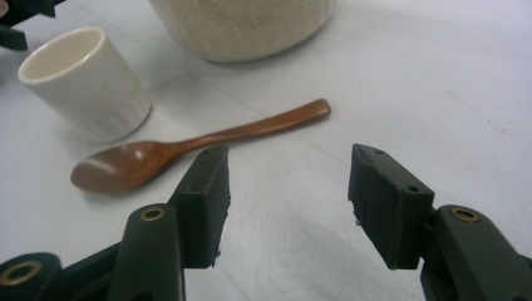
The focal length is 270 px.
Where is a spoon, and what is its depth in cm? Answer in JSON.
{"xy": [188, 147], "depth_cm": 19.8}
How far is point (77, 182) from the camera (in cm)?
19.3
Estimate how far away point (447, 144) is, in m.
0.162
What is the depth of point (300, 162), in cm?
17.7
